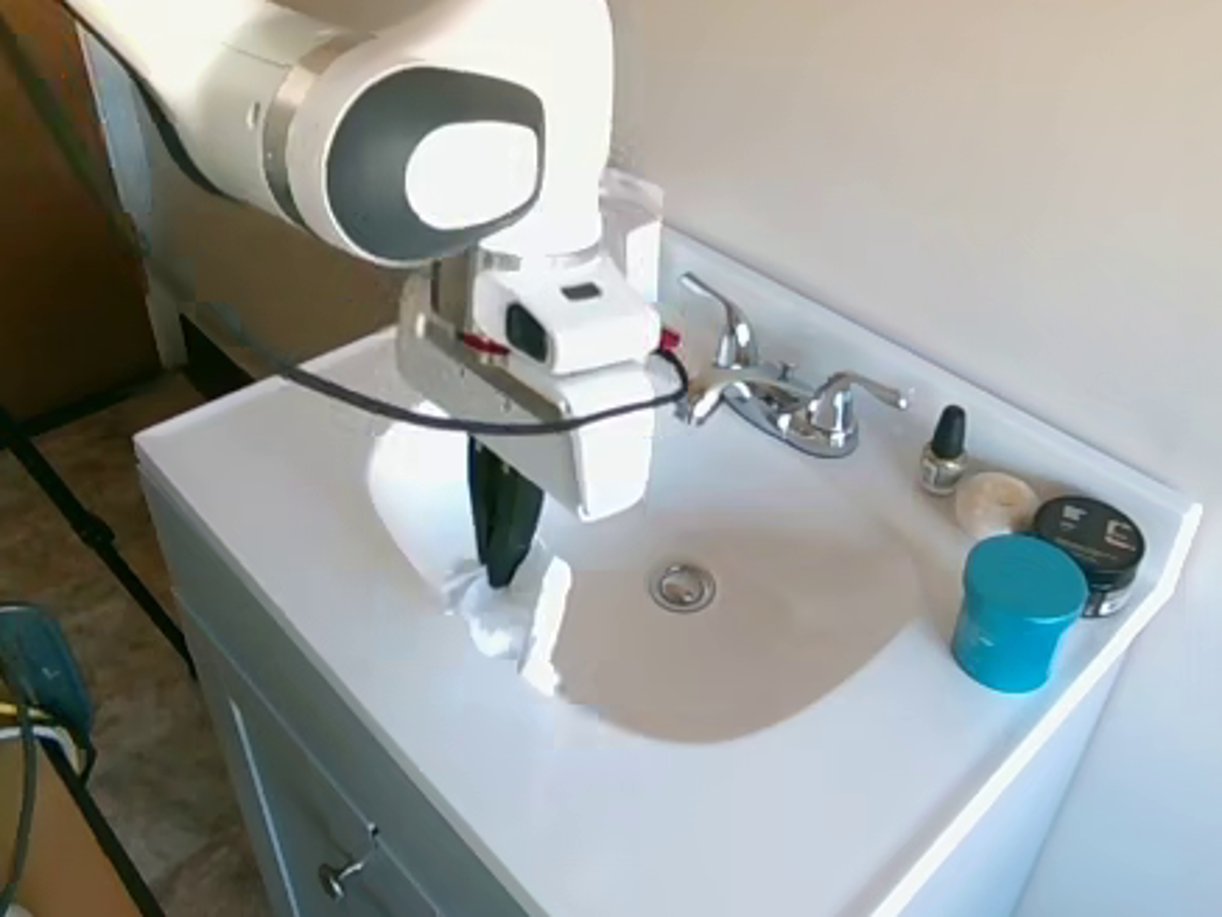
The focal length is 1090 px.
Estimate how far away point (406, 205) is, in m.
0.446
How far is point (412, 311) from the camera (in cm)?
64.8
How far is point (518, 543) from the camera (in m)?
0.639
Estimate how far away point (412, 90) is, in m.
0.439
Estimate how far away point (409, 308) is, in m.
0.650
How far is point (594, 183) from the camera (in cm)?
54.7
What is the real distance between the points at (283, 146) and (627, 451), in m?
0.214
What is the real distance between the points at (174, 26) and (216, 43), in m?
0.019
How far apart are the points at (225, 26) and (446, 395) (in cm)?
23.5
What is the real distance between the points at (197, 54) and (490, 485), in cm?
27.5
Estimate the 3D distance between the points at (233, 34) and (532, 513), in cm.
30.0
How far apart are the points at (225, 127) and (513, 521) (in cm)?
26.7
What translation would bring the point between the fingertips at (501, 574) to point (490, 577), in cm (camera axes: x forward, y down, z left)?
-1.1, -0.1, 0.5
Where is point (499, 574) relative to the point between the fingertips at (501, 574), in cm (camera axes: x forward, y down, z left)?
-1.5, -0.3, 0.0
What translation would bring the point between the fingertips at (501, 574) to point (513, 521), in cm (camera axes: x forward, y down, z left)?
-3.4, -3.7, -1.1
